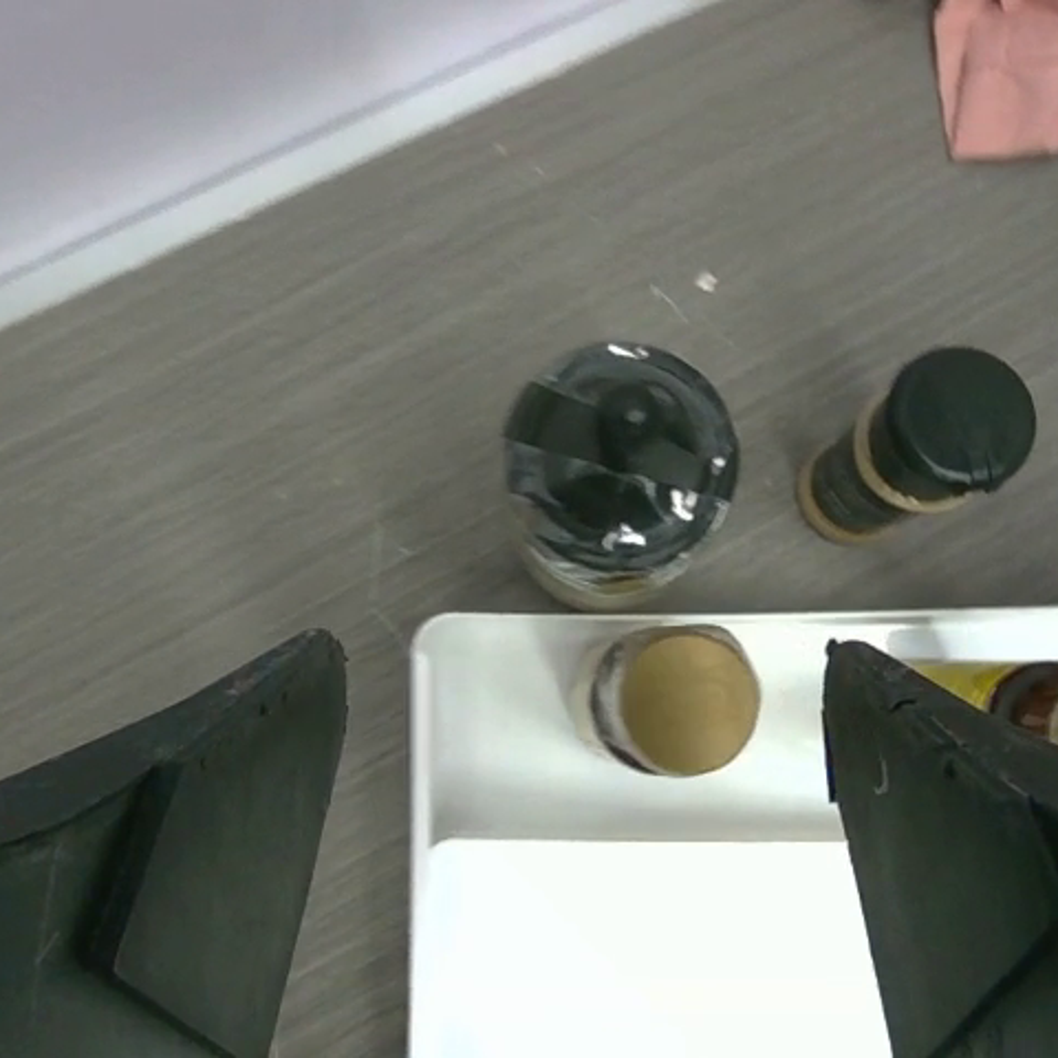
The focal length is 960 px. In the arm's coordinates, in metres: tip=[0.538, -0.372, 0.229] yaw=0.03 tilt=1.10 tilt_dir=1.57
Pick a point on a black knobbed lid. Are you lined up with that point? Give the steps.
Black knobbed lid: pixel (620, 428)
Going straight down, the gripper lands at: (565, 709)
Gap right in the picture ≈ 0.012 m
Gap up in the picture ≈ 0.065 m
Picture right, in the arm's axes = (cos(yaw), sin(yaw)) = (cos(0.03), sin(0.03)) = (1.000, 0.030)
Picture up, in the arm's axes = (-sin(yaw), cos(yaw)) = (-0.030, 1.000)
Move = gap right × picture right + gap up × picture up = 0.012 × (1.000, 0.030) + 0.065 × (-0.030, 1.000) = (0.010, 0.065) m
New position = tip + move = (0.538, -0.372) + (0.010, 0.065) = (0.548, -0.307) m
Length of the move = √(0.010² + 0.065²) = 0.066 m
Lined up (within 0.02 m)? 0.066 ≥ 0.02, so no
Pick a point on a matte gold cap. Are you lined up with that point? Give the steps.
Matte gold cap: pixel (691, 684)
Going straight down, the gripper lands at: (565, 709)
Gap right in the picture ≈ 0.023 m
Gap up in the picture ≈ -0.003 m
Picture right, in the arm's axes = (cos(yaw), sin(yaw)) = (cos(0.03), sin(0.03)) = (1.000, 0.030)
Picture up, in the arm's axes = (-sin(yaw), cos(yaw)) = (-0.030, 1.000)
Move = gap right × picture right + gap up × picture up = 0.023 × (1.000, 0.030) + (-0.003) × (-0.030, 1.000) = (0.023, -0.002) m
New position = tip + move = (0.538, -0.372) + (0.023, -0.002) = (0.561, -0.374) m
Length of the move = √(0.023² + (-0.002)²) = 0.023 m
Lined up (within 0.02 m)? 0.023 ≥ 0.02, so no
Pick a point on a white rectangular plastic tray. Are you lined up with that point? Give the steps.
White rectangular plastic tray: pixel (640, 920)
Going straight down, the gripper lands at: (565, 709)
Gap right in the picture ≈ 0.026 m
Gap up in the picture ≈ -0.072 m
Picture right, in the arm's axes = (cos(yaw), sin(yaw)) = (cos(0.03), sin(0.03)) = (1.000, 0.030)
Picture up, in the arm's axes = (-sin(yaw), cos(yaw)) = (-0.030, 1.000)
Move = gap right × picture right + gap up × picture up = 0.026 × (1.000, 0.030) + (-0.072) × (-0.030, 1.000) = (0.028, -0.071) m
New position = tip + move = (0.538, -0.372) + (0.028, -0.071) = (0.566, -0.443) m
Length of the move = √(0.028² + (-0.071)²) = 0.076 m
Lined up (within 0.02 m)? 0.076 ≥ 0.02, so no
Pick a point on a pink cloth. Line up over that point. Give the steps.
Pink cloth: pixel (1054, 67)
Going straight down, the gripper lands at: (565, 709)
Gap right in the picture ≈ 0.189 m
Gap up in the picture ≈ 0.243 m
Picture right, in the arm's axes = (cos(yaw), sin(yaw)) = (cos(0.03), sin(0.03)) = (1.000, 0.030)
Picture up, in the arm's axes = (-sin(yaw), cos(yaw)) = (-0.030, 1.000)
Move = gap right × picture right + gap up × picture up = 0.189 × (1.000, 0.030) + 0.243 × (-0.030, 1.000) = (0.182, 0.249) m
New position = tip + move = (0.538, -0.372) + (0.182, 0.249) = (0.720, -0.123) m
Length of the move = √(0.182² + 0.249²) = 0.308 m
Lined up already (within 0.02 m)? 0.308 ≥ 0.02, so no
